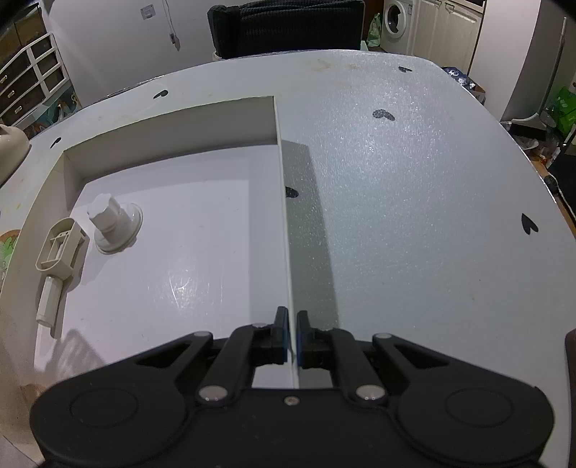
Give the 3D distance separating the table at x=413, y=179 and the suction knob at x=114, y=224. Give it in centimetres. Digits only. 27.0
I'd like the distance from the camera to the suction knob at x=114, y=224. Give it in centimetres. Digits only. 19.2
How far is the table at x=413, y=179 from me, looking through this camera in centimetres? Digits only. 22.5
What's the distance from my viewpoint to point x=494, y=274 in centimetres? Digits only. 17.4
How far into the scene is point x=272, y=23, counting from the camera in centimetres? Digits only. 44.1
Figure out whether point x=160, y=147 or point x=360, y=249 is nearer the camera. point x=360, y=249
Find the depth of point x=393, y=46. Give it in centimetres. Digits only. 195.3
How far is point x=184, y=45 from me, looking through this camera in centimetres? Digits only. 74.9
